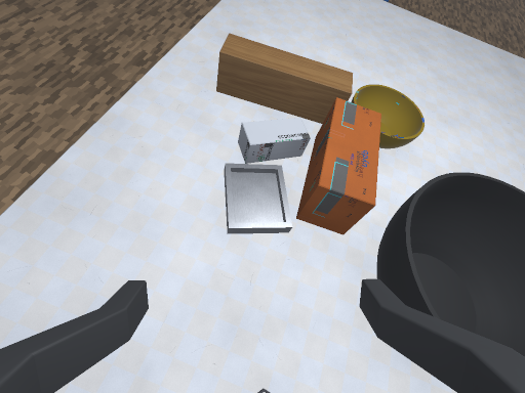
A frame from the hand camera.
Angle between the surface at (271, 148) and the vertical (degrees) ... 0
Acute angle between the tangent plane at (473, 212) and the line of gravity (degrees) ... 16
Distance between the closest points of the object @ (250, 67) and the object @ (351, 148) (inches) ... 1
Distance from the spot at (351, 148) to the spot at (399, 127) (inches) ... 7
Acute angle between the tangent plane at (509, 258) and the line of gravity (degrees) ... 25
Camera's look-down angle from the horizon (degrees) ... 57
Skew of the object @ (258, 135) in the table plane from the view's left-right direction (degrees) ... 18
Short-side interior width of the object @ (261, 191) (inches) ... 2
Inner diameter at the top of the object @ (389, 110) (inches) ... 4
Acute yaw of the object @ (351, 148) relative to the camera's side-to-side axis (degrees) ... 74
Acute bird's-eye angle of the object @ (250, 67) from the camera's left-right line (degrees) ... 12
